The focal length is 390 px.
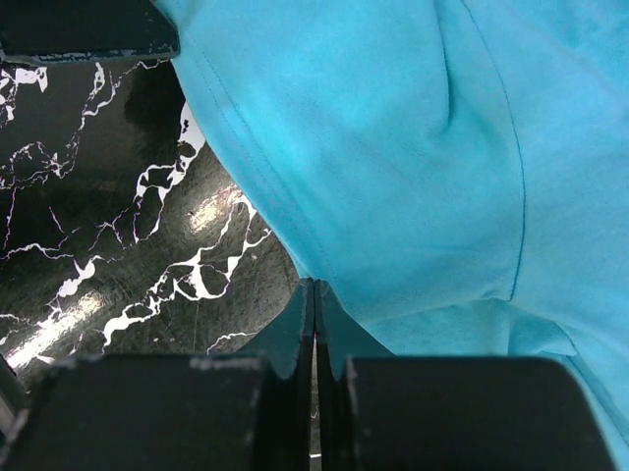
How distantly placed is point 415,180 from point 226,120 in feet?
0.289

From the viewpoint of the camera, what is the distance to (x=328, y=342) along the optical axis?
0.087m

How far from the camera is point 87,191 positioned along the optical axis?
0.201 meters

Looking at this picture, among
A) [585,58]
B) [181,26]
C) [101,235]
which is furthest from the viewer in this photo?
[101,235]

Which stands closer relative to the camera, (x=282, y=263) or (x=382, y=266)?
(x=382, y=266)

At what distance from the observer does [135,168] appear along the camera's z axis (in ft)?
0.642

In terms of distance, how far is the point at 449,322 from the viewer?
16.8cm

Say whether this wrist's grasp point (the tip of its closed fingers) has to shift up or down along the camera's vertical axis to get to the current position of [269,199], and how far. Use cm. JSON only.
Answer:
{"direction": "up", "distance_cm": 3.7}

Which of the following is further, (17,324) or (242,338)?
(17,324)

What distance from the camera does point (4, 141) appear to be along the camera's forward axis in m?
0.206

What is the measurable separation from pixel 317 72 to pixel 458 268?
0.102m

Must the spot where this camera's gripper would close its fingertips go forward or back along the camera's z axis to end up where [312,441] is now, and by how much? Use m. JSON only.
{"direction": "back", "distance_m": 0.063}

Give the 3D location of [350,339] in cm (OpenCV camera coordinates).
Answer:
(0.7, 2.3, 8.9)

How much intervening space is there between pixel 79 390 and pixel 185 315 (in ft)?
0.579

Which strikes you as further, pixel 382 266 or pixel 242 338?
pixel 242 338

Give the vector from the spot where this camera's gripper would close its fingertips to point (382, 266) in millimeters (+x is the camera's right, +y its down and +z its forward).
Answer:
(29, -8, 16)

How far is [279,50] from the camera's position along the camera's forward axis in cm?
16.5

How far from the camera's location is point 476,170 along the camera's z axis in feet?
0.507

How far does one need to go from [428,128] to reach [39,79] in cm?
19.9

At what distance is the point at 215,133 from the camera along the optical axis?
175 millimetres

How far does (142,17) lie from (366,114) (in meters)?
0.103

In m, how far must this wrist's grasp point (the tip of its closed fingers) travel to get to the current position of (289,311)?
0.040

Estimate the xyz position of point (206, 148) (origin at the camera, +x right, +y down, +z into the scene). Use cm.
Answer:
(-5.5, -4.5, 18.9)

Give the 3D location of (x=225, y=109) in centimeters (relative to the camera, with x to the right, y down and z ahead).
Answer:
(-4.2, -5.9, 17.4)

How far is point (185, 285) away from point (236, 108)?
9.2cm

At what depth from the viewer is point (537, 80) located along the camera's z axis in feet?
0.486

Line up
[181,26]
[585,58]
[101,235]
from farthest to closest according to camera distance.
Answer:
1. [101,235]
2. [181,26]
3. [585,58]
